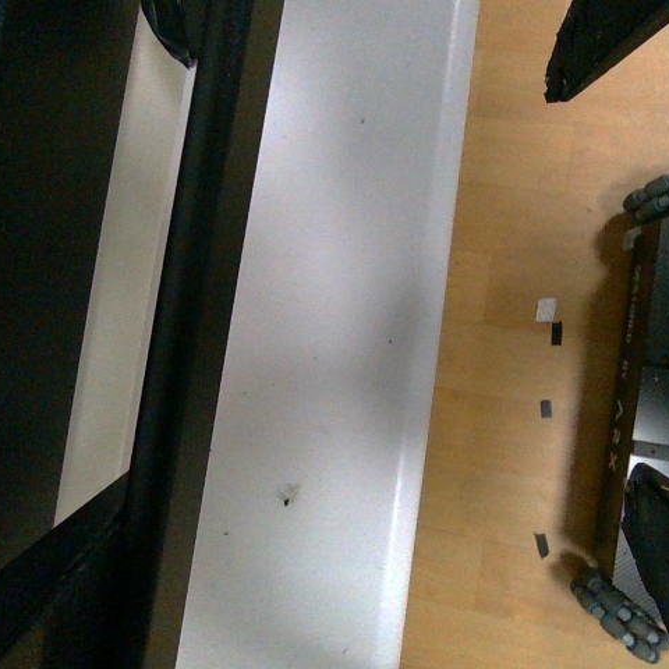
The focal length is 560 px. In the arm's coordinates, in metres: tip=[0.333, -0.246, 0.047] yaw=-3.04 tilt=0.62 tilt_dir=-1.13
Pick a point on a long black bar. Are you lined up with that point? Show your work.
Long black bar: pixel (195, 350)
Going straight down, the gripper lands at: (429, 413)
Error right in the picture ≈ -0.024 m
Error up in the picture ≈ 0.019 m
Picture right, in the arm's axes = (cos(yaw), sin(yaw)) = (cos(-3.04), sin(-3.04)) = (-0.995, -0.101)
Picture up, in the arm's axes = (-sin(yaw), cos(yaw)) = (0.101, -0.995)
Move = error right × picture right + error up × picture up = -0.024 × (-0.995, -0.101) + 0.019 × (0.101, -0.995) = (0.026, -0.016) m
Target = tip + move = (0.333, -0.246) + (0.026, -0.016) = (0.359, -0.262) m
Distance to move = √(0.026² + (-0.016)²) = 0.031 m
Lined up (within 0.02 m)? 0.031 ≥ 0.02, so no
